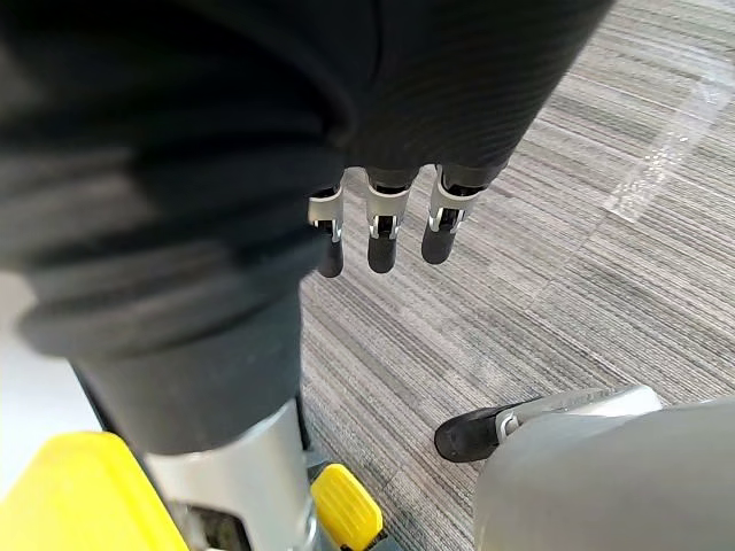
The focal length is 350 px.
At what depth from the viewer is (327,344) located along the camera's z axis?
66.6 centimetres

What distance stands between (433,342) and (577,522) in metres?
0.472

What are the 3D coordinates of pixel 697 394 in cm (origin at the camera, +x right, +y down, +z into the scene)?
(44.2, 13.6, 44.6)

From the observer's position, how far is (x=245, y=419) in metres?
0.063

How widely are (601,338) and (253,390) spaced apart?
22.85 inches

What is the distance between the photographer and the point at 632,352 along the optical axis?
48.6 centimetres

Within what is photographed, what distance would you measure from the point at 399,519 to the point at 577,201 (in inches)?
22.94

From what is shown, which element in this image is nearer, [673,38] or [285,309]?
[285,309]

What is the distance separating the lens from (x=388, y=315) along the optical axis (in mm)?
637

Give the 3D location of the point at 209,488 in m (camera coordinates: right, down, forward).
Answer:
(-0.027, 0.036, 0.064)

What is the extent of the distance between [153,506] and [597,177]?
72.3 cm

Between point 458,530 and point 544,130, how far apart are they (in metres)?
0.681

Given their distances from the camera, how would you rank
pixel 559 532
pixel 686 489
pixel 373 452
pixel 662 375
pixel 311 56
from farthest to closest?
pixel 373 452 → pixel 662 375 → pixel 559 532 → pixel 686 489 → pixel 311 56

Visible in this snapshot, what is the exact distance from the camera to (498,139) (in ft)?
0.266

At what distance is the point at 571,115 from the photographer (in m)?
0.621

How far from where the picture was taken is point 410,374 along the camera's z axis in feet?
1.941

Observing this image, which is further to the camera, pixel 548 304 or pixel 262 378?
pixel 548 304

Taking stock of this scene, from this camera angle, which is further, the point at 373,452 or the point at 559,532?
the point at 373,452

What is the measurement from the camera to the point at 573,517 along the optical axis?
0.126 metres

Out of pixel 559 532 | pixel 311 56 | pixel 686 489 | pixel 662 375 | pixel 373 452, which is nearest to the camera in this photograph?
pixel 311 56

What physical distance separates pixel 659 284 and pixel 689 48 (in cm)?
43.9

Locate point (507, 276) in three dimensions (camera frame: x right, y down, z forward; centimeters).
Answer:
(24.8, -2.3, 57.9)

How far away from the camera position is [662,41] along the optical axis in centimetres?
59.9
